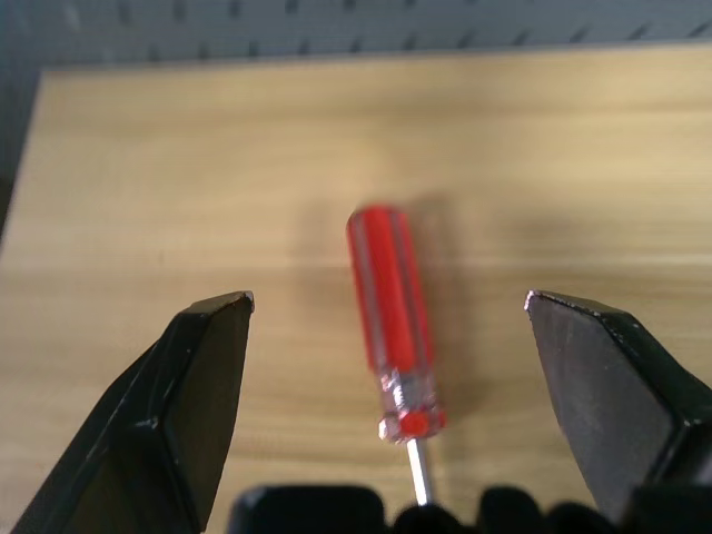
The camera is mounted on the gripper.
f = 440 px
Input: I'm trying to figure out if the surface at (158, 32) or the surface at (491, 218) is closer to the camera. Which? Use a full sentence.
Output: Of the surface at (158, 32) and the surface at (491, 218), the camera is closer to the surface at (491, 218).
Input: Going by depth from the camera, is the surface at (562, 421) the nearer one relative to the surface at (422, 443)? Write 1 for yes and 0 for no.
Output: 1
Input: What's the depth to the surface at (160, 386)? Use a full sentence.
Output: From where the picture was taken, the surface at (160, 386) is about 0.064 m away.
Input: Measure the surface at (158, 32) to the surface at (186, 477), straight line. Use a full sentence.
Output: As the crow flies, the surface at (158, 32) to the surface at (186, 477) is 0.215 m.
